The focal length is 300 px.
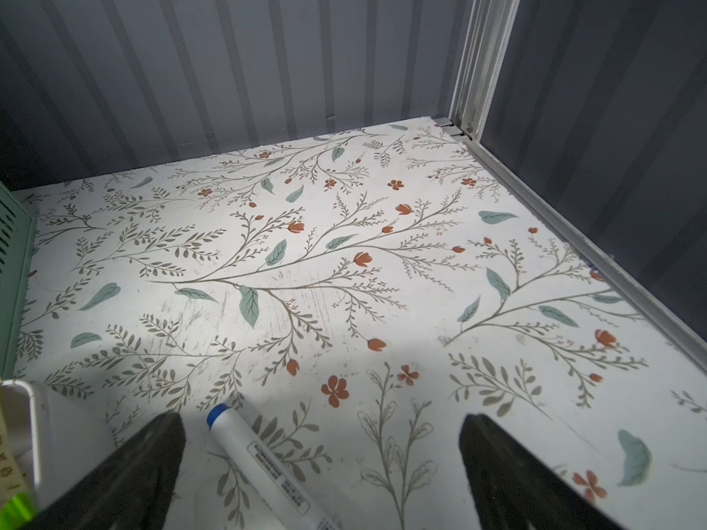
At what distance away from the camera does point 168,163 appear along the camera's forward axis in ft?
1.226

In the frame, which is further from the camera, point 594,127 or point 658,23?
point 594,127

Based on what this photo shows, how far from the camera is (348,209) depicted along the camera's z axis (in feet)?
0.993

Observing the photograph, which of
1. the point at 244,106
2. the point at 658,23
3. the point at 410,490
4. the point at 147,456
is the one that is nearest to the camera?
the point at 147,456

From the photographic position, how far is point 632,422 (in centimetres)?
17.8

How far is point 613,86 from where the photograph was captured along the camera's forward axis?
0.872 feet

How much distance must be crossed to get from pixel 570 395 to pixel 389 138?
0.323 m

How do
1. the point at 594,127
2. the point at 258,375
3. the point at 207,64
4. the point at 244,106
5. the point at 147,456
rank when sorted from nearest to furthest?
the point at 147,456, the point at 258,375, the point at 594,127, the point at 207,64, the point at 244,106

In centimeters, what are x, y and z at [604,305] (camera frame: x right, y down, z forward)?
(17.5, 2.7, 22.8)

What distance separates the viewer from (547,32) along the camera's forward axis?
0.311 m

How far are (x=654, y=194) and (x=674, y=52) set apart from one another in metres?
0.091

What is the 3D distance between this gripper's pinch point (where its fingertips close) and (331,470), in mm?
80

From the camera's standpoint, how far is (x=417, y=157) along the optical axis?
368 mm

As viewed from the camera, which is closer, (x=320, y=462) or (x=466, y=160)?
(x=320, y=462)

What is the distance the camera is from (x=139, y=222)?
29.2cm

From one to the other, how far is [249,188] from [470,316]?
0.258m

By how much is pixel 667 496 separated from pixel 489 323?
0.103 m

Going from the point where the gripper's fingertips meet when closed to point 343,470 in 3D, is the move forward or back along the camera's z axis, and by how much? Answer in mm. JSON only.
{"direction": "forward", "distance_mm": 62}

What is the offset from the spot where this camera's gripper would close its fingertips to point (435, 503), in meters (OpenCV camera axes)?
(0.048, 0.059, 0.055)

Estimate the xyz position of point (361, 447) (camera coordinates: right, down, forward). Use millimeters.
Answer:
(3, 93, 165)

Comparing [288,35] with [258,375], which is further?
[288,35]

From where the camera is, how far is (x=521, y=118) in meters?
0.361

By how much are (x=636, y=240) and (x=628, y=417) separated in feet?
0.525

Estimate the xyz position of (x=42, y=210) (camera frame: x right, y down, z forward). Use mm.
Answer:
(-362, -59, 310)

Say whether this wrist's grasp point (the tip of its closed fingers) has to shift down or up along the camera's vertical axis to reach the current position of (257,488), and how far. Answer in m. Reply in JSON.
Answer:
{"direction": "down", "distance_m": 0.051}

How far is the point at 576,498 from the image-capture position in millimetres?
66

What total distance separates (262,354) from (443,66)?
432mm
